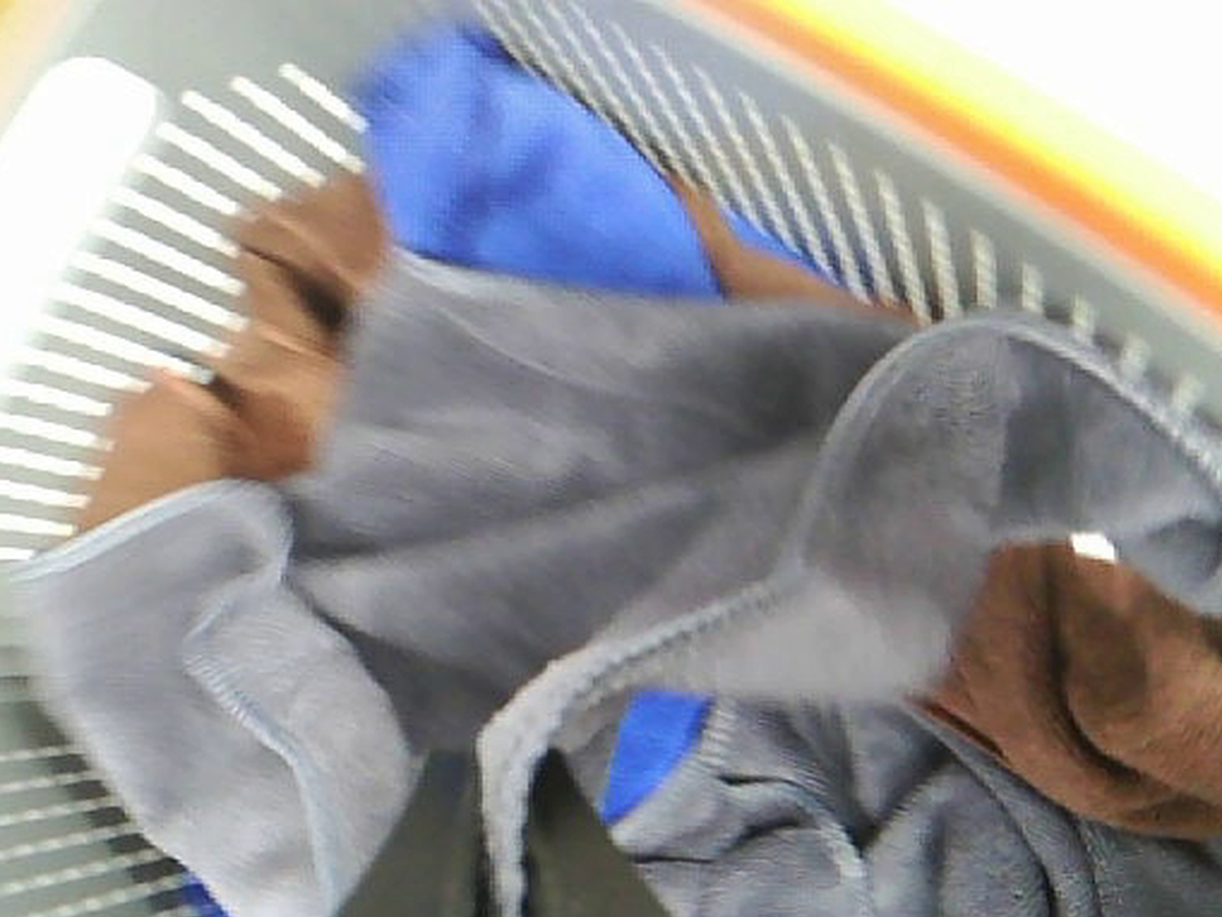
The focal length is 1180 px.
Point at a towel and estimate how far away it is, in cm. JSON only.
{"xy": [637, 457], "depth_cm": 30.9}
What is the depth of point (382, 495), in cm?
32.1
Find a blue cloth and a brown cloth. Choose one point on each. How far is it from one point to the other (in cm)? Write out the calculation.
Blue cloth: at (512, 169), depth ≈ 30.7 cm
Brown cloth: at (1112, 687), depth ≈ 24.2 cm
Difference in the image plane ≈ 17.3 cm
Depth difference = 30.7 − 24.2 = 6.5 cm
Distance = √(difference in the image plane² + depth difference²) = √(17.3² + 6.5²) = 18.5 cm
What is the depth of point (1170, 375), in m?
0.199
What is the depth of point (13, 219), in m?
0.299
